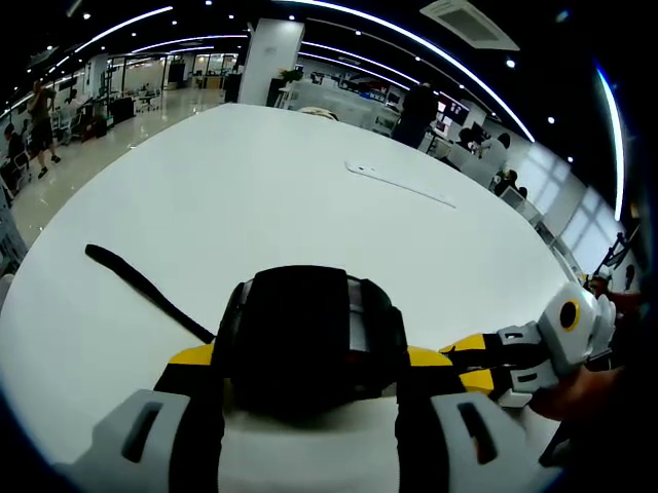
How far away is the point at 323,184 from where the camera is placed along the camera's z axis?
0.323 m

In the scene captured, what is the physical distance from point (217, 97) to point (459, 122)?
4.991 m

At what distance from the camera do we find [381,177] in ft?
1.395

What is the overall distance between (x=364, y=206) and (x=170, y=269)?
0.845 feet

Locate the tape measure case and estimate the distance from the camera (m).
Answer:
(309, 309), 0.069 m

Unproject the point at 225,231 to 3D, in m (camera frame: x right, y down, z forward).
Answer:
(-0.094, -0.019, 0.198)

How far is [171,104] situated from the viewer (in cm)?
293.2

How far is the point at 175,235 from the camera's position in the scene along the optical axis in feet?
0.572

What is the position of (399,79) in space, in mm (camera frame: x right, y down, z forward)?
(2263, -4956, 4522)

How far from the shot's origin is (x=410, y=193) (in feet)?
1.359

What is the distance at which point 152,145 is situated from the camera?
0.299m

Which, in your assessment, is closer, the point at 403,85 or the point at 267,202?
the point at 267,202

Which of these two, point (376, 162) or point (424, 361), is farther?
point (376, 162)

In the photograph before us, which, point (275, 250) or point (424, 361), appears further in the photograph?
point (275, 250)

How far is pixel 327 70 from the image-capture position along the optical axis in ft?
15.461

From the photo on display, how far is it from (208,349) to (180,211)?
6.90 inches

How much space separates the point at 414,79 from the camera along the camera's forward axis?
172.21 inches

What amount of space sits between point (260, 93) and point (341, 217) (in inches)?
196.24
